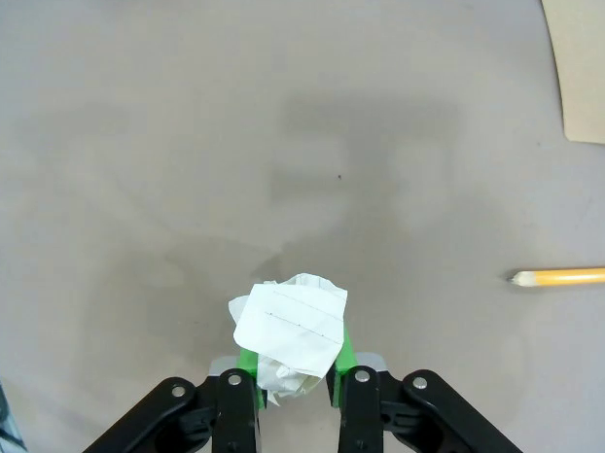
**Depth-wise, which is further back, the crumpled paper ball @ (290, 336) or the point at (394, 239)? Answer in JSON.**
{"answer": "point at (394, 239)"}

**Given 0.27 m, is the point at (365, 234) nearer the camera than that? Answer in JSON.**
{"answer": true}

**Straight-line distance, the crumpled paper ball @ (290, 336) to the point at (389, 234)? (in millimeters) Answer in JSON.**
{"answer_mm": 68}

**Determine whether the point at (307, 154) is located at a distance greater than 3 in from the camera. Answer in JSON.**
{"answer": true}

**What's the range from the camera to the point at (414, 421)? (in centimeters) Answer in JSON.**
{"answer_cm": 8.7}

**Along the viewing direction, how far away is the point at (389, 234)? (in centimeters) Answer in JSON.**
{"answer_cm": 15.3}

